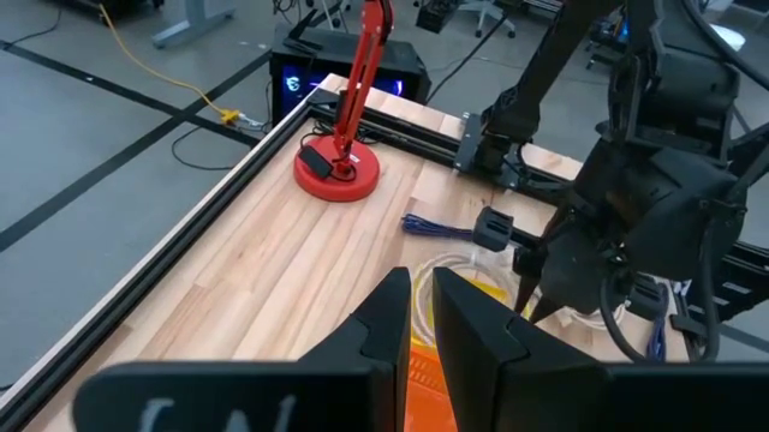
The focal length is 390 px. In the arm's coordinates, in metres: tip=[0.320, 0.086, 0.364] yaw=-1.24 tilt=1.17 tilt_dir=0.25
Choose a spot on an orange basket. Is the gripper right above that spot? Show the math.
Orange basket: pixel (428, 402)
Spot straight below the gripper: below the image
Error right in the image: about 0.106 m
Error up in the image: about 0.117 m
Image right, in the arm's axes = (cos(yaw), sin(yaw)) = (cos(-1.24), sin(-1.24)) = (0.325, -0.946)
Image up, in the arm's axes = (-sin(yaw), cos(yaw)) = (0.946, 0.325)
Move = error right * image right + error up * image up = 0.106 * (0.325, -0.946) + 0.117 * (0.946, 0.325) = (0.145, -0.062) m
New position = tip + move = (0.320, 0.086) + (0.145, -0.062) = (0.465, 0.024) m
Length of the move = sqrt(0.145^2 + (-0.062)^2) = 0.158 m
Lined up (within 0.02 m)? 0.158 >= 0.02, so no
